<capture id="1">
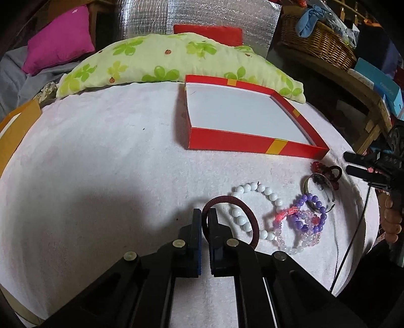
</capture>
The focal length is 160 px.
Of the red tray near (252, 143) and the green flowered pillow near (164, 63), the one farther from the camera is the green flowered pillow.
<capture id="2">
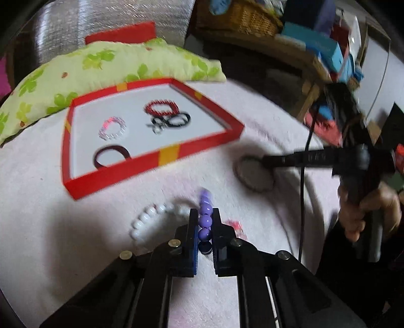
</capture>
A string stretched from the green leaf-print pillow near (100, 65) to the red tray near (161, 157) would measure 14 inches.
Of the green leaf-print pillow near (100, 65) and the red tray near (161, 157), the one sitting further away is the green leaf-print pillow.
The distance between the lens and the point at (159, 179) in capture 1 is 6 inches.
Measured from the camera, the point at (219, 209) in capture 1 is 6 inches away.
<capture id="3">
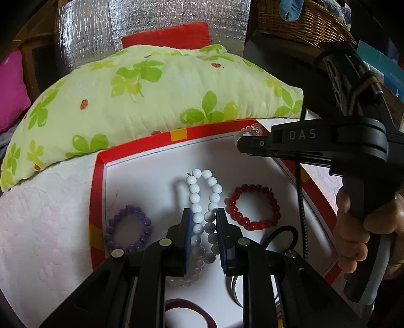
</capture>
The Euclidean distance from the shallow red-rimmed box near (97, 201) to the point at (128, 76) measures 9 inches.
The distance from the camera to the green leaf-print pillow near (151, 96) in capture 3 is 9 inches.
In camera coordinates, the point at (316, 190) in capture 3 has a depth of 6 inches.
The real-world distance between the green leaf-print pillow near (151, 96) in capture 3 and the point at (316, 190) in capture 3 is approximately 11 inches.
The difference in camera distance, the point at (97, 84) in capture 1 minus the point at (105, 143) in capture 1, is 5 inches.
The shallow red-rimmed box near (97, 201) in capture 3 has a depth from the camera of 6 inches.
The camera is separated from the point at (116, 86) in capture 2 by 11 inches.
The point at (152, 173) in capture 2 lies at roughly 7 inches from the camera.
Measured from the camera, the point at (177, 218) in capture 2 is 6 inches away.
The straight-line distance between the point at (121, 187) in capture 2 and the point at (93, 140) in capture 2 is 4 inches.
